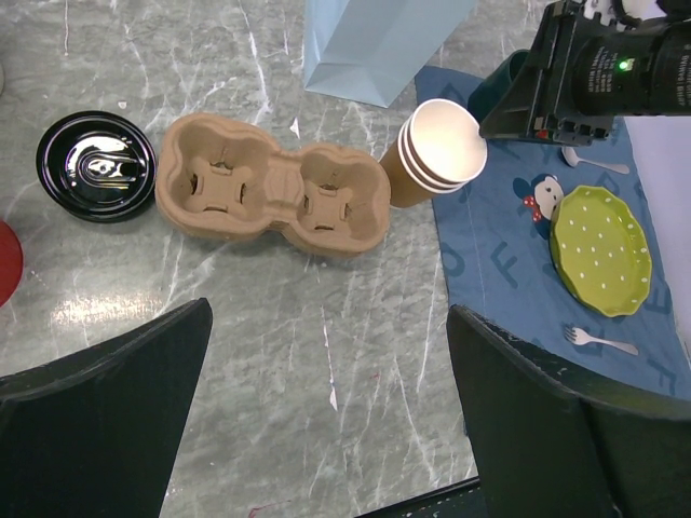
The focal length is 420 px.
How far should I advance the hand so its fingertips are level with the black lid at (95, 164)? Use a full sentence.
Moving straight along its axis, the tool tip reaches the level of the black lid at (95, 164) after 20.8 centimetres.
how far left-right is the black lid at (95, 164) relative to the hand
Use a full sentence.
In the left-right direction, the black lid at (95, 164) is displaced from the claw by 21.0 centimetres left.
